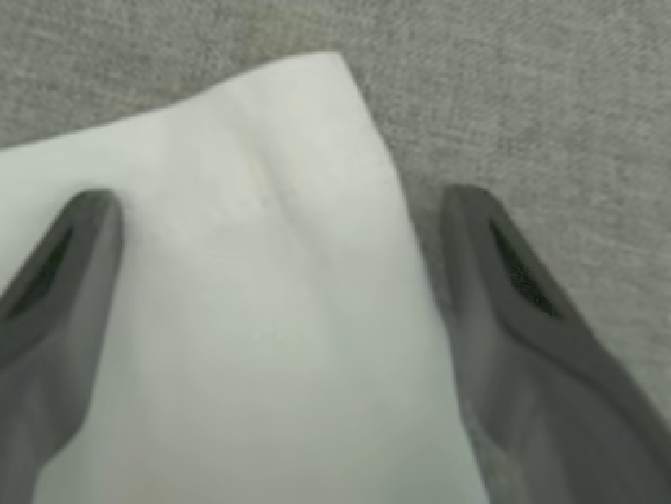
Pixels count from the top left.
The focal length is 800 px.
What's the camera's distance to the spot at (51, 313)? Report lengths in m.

0.080 m

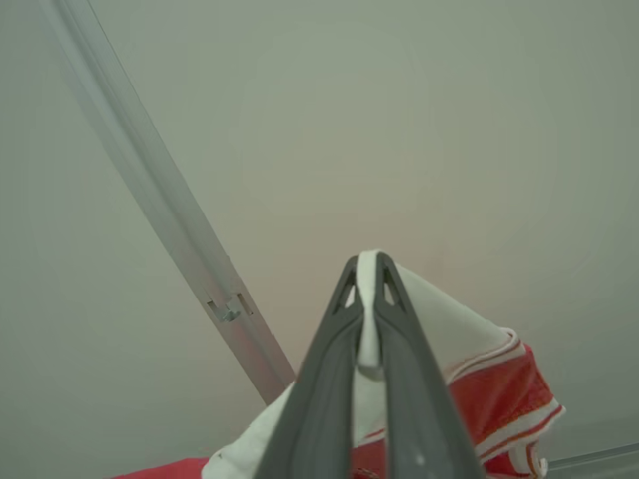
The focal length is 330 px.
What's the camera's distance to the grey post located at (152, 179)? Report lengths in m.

0.433 m

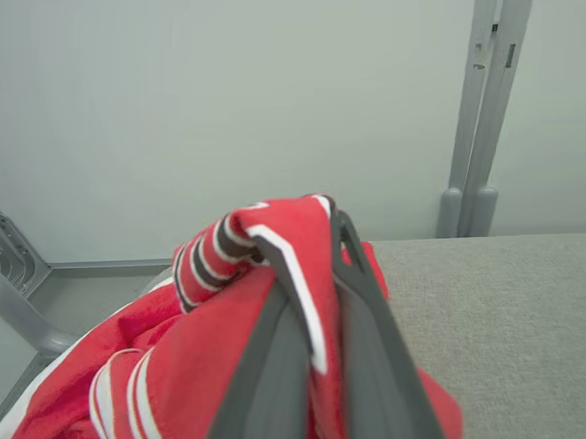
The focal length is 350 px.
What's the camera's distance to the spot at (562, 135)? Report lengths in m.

0.544 m

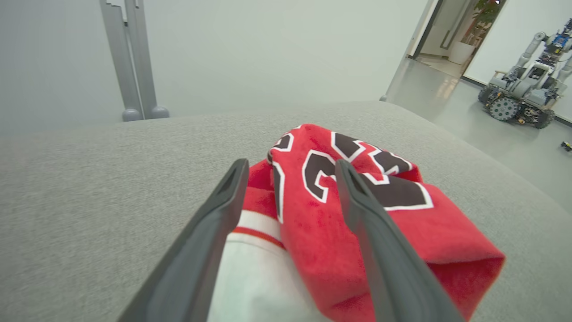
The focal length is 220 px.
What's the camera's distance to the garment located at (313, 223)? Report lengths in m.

0.110 m

